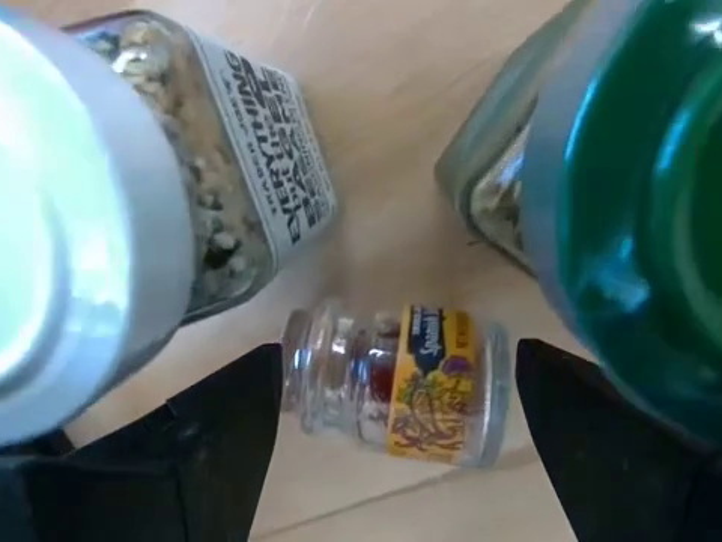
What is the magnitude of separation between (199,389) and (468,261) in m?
0.092

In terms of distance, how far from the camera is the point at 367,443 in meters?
0.116

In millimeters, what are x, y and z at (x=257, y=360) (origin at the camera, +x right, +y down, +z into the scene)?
(-19, 17, 90)

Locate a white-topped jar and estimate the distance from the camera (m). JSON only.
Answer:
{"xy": [15, 226], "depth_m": 0.040}

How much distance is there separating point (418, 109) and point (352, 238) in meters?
0.041

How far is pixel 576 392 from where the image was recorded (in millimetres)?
81

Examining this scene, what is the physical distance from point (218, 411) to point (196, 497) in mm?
12

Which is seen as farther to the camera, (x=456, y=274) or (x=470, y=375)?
(x=456, y=274)

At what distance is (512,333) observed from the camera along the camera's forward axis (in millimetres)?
150

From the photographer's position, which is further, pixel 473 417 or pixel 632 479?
pixel 473 417

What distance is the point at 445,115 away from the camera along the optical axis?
0.135m

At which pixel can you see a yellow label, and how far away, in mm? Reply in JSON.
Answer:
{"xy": [400, 387], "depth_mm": 108}

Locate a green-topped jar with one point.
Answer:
(679, 226)

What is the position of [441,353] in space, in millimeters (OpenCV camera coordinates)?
(18, 18, 109)

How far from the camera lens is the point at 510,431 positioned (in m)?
0.159

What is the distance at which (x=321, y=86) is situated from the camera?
13.6 cm

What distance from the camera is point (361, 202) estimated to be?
14.4cm

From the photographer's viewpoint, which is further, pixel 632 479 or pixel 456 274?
pixel 456 274

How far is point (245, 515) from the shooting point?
0.266 ft
